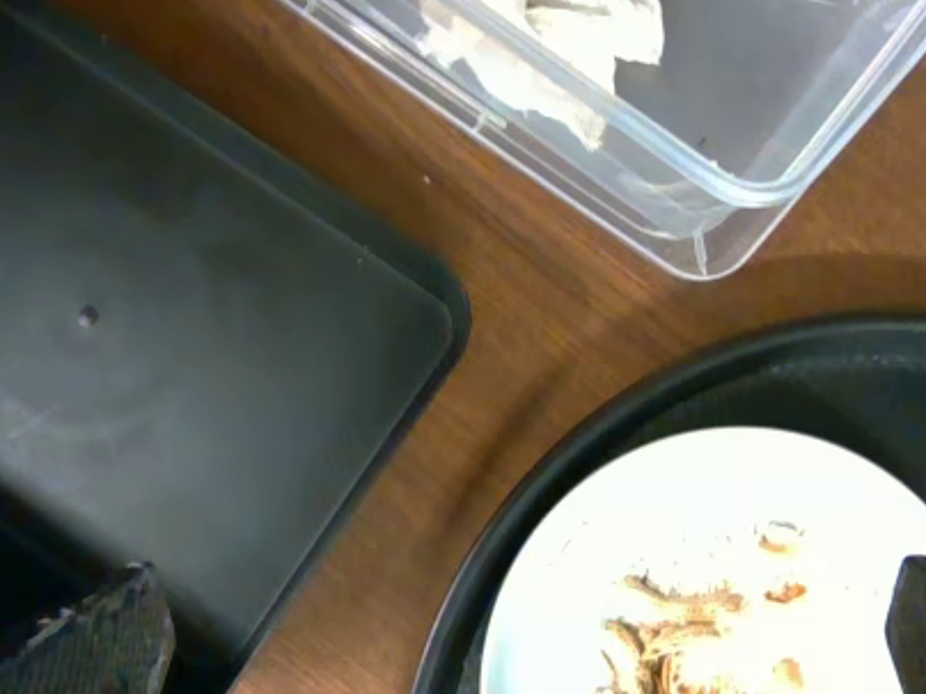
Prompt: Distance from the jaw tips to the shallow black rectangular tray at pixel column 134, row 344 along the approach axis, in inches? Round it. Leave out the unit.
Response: 8

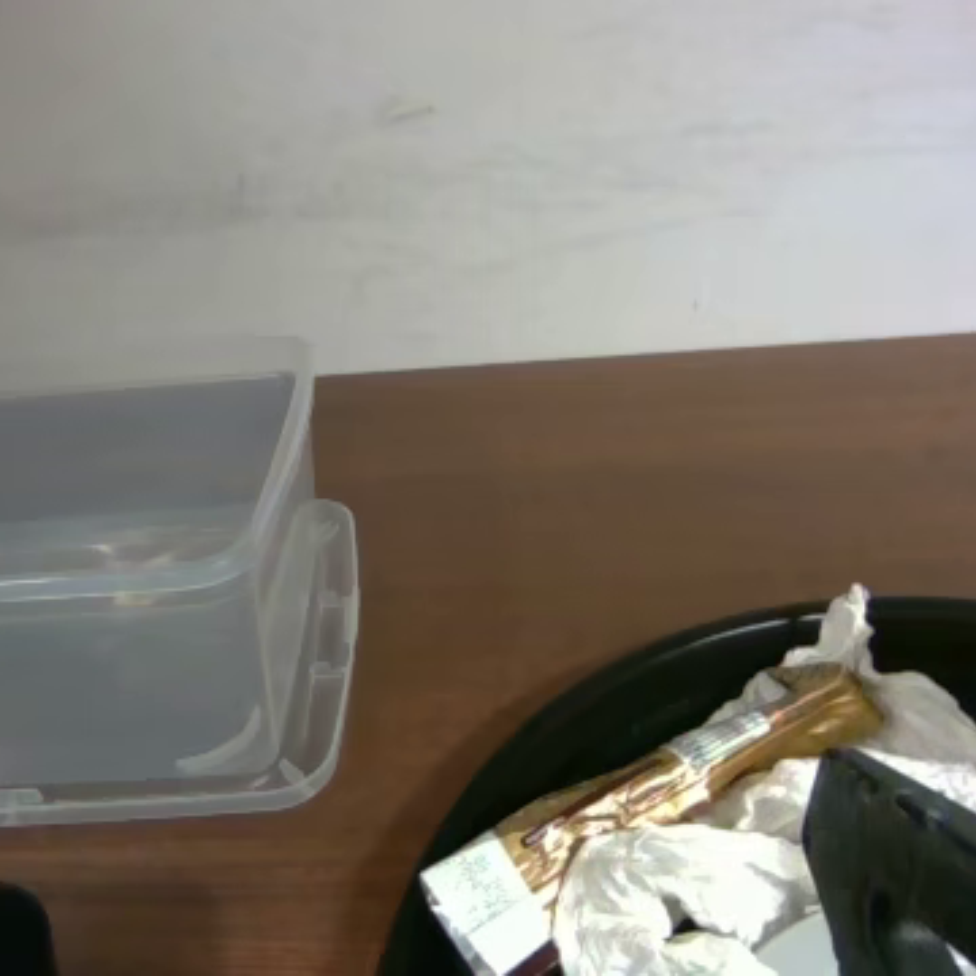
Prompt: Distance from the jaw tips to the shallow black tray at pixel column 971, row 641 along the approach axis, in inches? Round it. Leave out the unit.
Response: 8

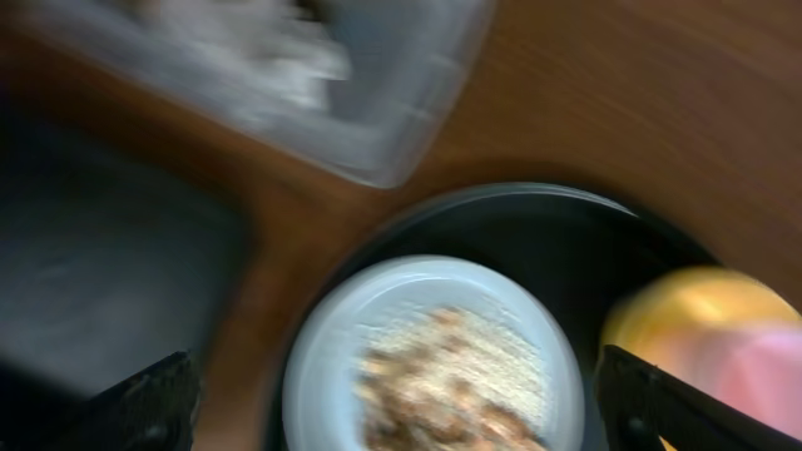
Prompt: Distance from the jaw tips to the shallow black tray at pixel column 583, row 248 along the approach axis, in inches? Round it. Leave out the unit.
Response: 8

